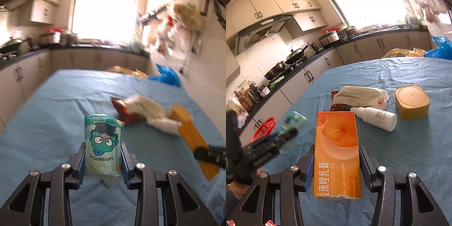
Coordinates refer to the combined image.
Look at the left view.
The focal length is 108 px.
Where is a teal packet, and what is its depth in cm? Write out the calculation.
Position in the image: (103, 146)
Edges: (85, 144), (120, 145)
Apparent size = √((120 - 85)² + (145 - 144)²) = 35 px
True size ≈ 3.6 cm
Depth = focal length · true size / apparent size = 108 · 3.6 / 35 = 11.1 cm
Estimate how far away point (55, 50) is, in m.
1.263
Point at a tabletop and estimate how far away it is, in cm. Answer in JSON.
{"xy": [62, 112], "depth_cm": 22.7}
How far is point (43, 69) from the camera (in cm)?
119.9
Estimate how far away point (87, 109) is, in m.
0.246
